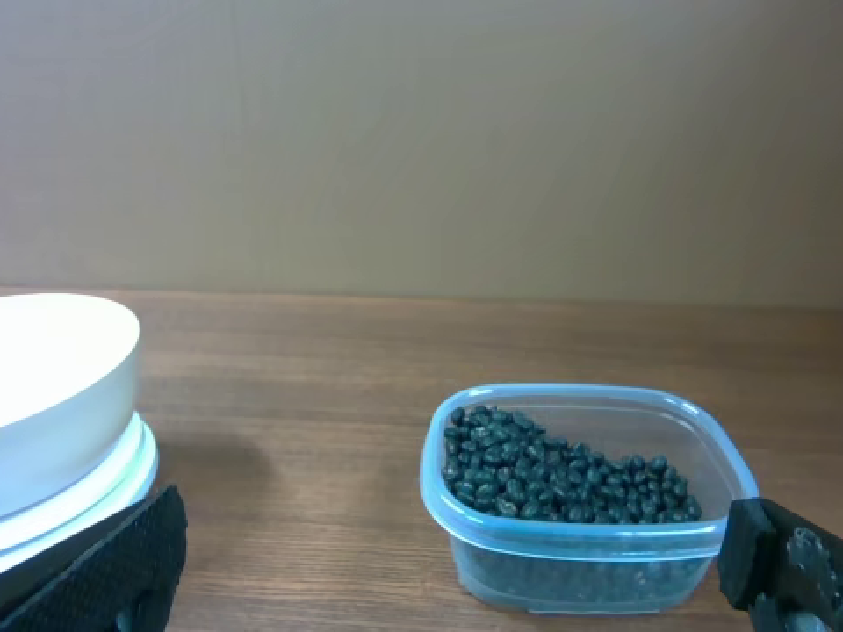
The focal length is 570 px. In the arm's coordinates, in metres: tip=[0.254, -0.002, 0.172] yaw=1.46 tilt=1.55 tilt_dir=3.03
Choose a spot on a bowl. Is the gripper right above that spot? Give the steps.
Bowl: pixel (21, 360)
Spot straight below the gripper: below the image
Gap right in the image ≈ -0.283 m
Gap up in the image ≈ 0.244 m
Image right, in the arm's axes = (cos(yaw), sin(yaw)) = (cos(1.46), sin(1.46)) = (0.111, 0.994)
Image up, in the arm's axes = (-sin(yaw), cos(yaw)) = (-0.994, 0.111)
Move = gap right × image right + gap up × image up = -0.283 × (0.111, 0.994) + 0.244 × (-0.994, 0.111) = (-0.274, -0.254) m
New position = tip + move = (0.254, -0.002) + (-0.274, -0.254) = (-0.020, -0.256) m
Distance to move = √((-0.274)² + (-0.254)²) = 0.374 m
Lined up (within 0.02 m)? 0.374 ≥ 0.02, so no
